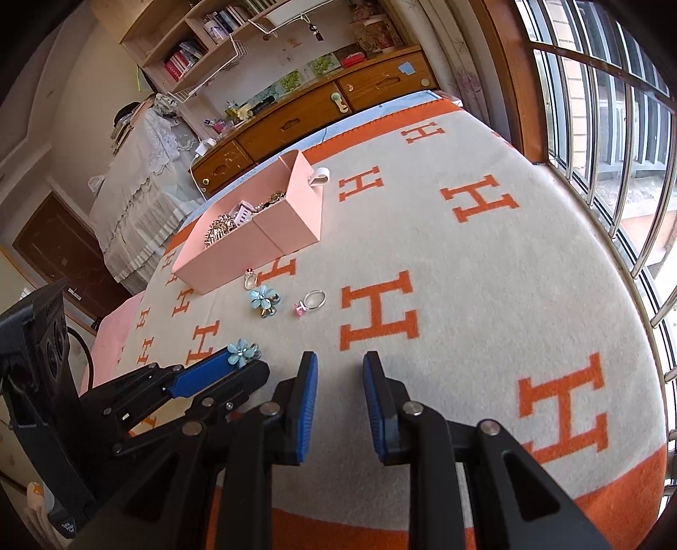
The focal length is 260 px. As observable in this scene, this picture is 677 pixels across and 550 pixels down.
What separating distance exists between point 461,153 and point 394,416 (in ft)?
0.743

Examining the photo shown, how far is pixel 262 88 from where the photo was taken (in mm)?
1115

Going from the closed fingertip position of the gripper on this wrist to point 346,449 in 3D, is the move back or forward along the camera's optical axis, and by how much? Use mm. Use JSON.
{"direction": "back", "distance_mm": 19}

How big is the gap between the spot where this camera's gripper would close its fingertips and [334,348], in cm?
2.0

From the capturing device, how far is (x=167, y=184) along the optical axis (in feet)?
3.555

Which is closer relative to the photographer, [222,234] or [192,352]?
[192,352]

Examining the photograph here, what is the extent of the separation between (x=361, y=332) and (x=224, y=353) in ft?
0.310

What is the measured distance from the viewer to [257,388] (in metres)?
0.155

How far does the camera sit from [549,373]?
8.2 centimetres

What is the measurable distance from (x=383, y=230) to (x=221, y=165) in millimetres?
1163

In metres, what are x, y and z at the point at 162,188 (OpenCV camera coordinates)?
(-0.951, -0.555, 1.067)

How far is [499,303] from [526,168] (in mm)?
128

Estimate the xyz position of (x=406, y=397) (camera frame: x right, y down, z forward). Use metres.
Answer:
(0.025, 0.039, 0.088)

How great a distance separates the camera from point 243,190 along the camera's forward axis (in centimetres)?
30.5

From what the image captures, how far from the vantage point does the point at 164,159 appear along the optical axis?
3.406ft

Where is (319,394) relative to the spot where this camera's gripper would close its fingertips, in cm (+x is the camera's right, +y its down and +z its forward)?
(-1.2, 2.1, 0.6)

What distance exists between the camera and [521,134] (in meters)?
0.522

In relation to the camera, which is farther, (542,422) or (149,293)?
(149,293)

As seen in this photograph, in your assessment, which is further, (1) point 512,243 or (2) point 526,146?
(2) point 526,146

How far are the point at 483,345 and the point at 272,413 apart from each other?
0.317ft

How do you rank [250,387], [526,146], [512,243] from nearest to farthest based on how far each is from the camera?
1. [512,243]
2. [250,387]
3. [526,146]

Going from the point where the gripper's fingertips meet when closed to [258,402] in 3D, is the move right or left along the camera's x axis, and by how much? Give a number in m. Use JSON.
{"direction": "left", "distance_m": 0.054}

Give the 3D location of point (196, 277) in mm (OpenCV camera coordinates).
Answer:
(-155, -15, 250)

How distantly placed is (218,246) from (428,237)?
179mm

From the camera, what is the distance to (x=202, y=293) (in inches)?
10.77

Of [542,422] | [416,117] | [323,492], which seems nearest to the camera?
[542,422]

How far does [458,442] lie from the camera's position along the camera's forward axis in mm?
65
